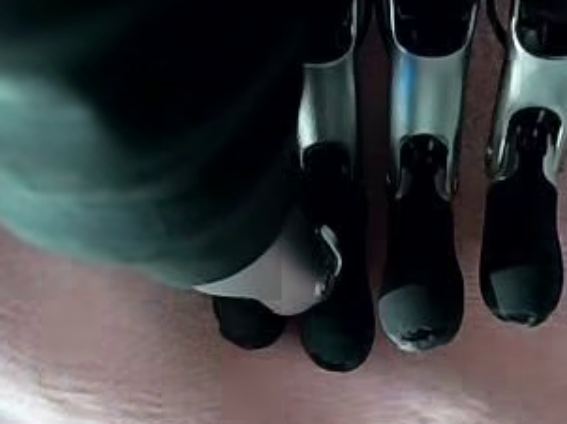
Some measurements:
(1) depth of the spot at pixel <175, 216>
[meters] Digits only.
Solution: 0.066
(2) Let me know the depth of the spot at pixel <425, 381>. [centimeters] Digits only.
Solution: 11.6
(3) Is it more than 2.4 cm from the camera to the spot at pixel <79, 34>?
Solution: Yes.
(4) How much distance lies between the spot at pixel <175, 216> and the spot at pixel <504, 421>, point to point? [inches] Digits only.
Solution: 3.4
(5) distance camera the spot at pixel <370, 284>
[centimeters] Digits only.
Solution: 11.4
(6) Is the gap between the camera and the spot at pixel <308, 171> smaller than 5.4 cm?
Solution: No.
